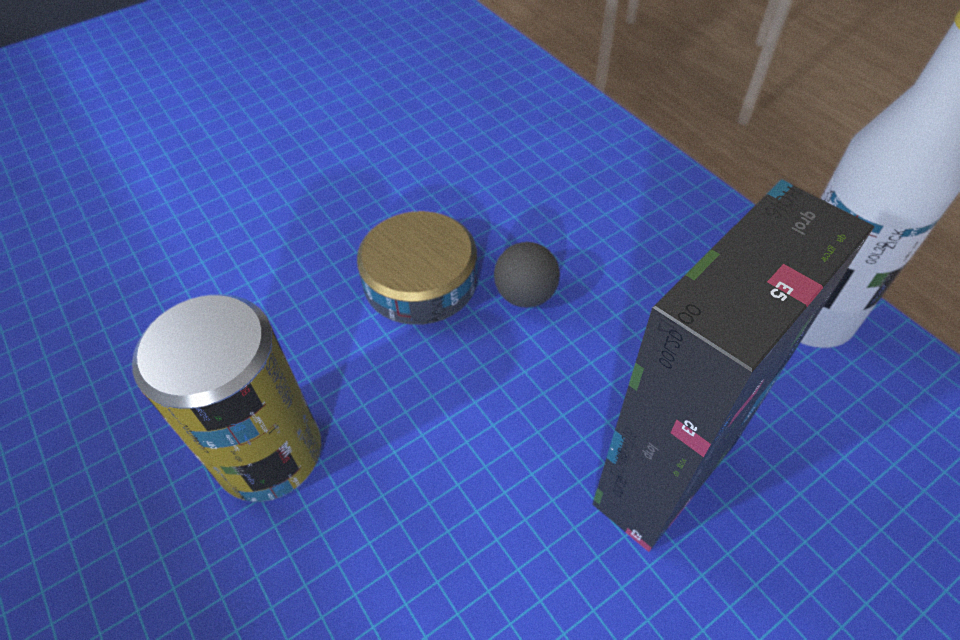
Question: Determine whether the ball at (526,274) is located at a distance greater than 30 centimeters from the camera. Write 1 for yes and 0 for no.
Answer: 1

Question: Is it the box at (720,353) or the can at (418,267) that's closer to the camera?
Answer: The box

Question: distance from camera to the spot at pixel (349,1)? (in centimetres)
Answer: 74.1 centimeters

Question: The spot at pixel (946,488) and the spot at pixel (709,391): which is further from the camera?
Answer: The spot at pixel (946,488)

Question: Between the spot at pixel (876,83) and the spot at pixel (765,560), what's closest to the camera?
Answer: The spot at pixel (765,560)

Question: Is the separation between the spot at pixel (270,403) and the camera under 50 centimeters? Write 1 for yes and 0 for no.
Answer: 1

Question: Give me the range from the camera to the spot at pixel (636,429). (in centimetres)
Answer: 30.3 centimeters

